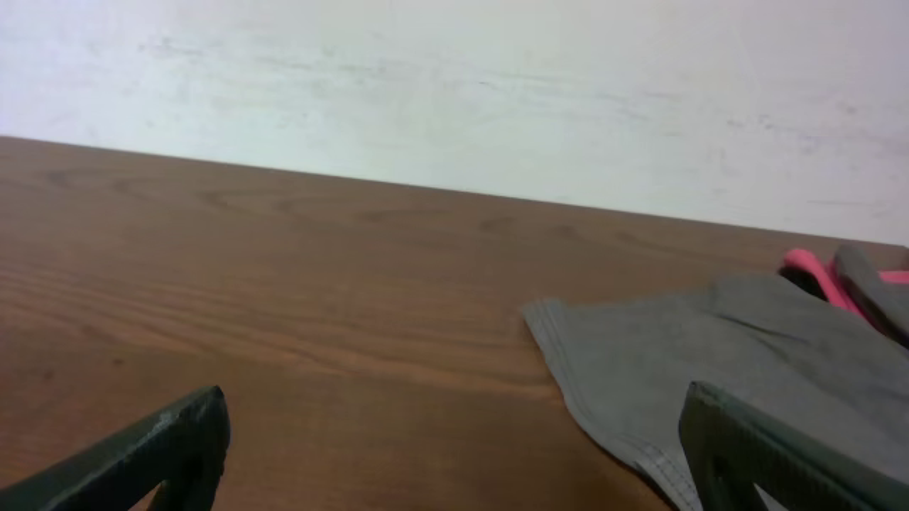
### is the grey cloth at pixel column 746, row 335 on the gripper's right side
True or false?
True

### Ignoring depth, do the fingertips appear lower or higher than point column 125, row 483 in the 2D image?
The fingertips are higher in the 2D image.

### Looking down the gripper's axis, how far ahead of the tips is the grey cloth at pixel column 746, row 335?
The along-axis distance from the fingertips to the grey cloth at pixel column 746, row 335 works out to 0.252 meters.

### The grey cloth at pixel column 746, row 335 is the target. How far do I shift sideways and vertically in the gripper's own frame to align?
In the gripper's frame, pointing the fingers straight at the grey cloth at pixel column 746, row 335 calls for a shift of 0.248 meters right and 0.152 meters down.

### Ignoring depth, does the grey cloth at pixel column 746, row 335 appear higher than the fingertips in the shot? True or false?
True.

